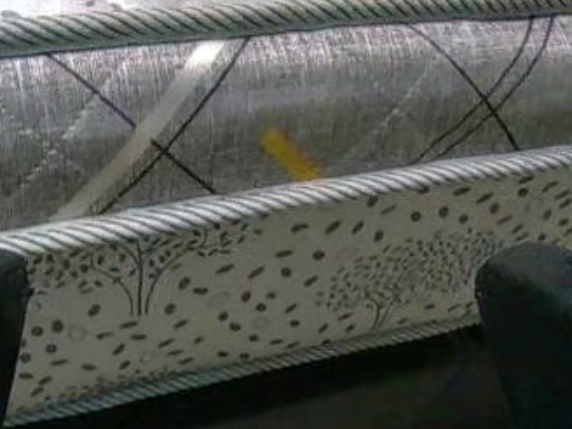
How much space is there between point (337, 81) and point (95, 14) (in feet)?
0.309

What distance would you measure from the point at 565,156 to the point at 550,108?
26 millimetres

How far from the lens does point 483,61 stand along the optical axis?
0.305 m

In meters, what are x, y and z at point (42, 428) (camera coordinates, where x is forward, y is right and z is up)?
(0.352, -0.125, -0.110)

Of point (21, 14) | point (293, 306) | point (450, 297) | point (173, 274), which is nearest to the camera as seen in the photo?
point (21, 14)

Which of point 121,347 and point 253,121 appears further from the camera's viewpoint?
point 121,347

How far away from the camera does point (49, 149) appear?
235 millimetres

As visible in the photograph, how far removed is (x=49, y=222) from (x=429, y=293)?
0.728ft

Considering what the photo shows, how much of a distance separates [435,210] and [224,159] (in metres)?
0.112

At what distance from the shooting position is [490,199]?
343 mm

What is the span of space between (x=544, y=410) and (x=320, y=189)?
202 millimetres

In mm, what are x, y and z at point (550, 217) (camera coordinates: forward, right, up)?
(379, 132, -2)

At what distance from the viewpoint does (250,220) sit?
11.27 inches

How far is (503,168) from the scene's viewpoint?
0.327 metres

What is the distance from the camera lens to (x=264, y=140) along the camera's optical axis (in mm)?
271

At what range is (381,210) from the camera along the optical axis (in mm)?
314

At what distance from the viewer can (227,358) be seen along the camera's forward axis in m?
0.369

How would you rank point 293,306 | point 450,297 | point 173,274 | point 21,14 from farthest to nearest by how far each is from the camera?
point 450,297, point 293,306, point 173,274, point 21,14

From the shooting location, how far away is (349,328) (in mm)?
394

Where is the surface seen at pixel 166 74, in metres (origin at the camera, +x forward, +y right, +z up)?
(0.248, -0.042, 0.049)

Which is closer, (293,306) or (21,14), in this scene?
(21,14)

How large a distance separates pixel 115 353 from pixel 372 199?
0.439 feet
